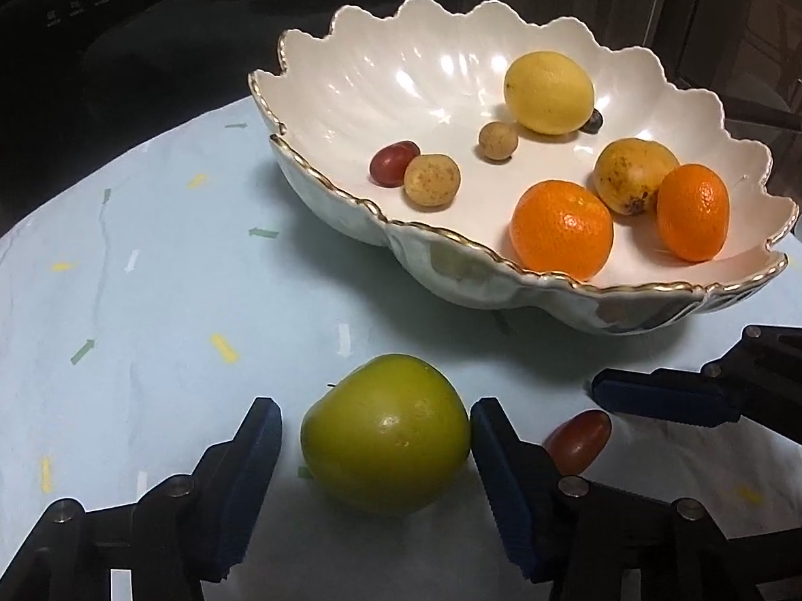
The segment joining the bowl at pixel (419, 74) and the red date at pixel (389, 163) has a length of 10.9 centimeters.
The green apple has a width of 4.4 centimeters.
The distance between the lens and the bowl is 25.6 centimeters.
